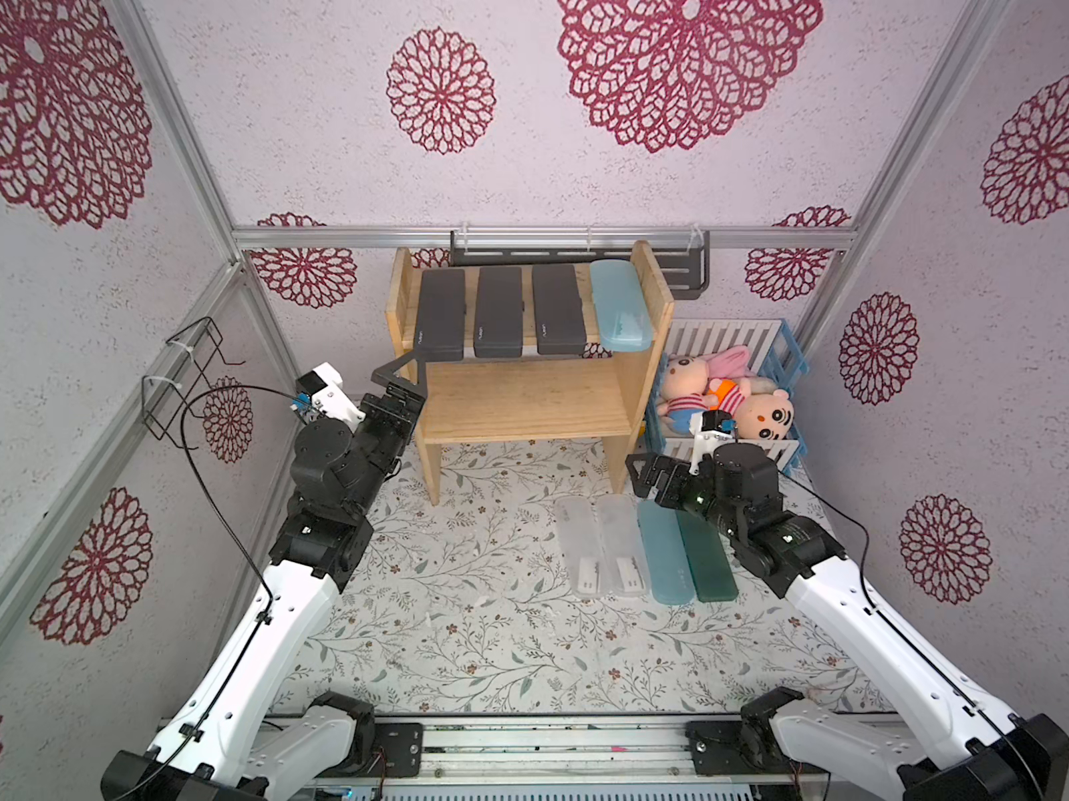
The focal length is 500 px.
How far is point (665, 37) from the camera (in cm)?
73.3
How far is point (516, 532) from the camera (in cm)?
100.4
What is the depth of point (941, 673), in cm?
42.9
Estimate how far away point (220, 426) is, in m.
0.947
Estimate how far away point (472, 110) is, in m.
0.804
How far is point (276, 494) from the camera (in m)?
1.111
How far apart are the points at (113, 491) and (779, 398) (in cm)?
116.7
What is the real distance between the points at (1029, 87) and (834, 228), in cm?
32.0
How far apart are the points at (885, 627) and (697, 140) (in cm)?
78.8
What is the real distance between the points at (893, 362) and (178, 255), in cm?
126.3
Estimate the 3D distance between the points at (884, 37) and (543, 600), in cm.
103.7
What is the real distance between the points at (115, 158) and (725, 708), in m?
1.222
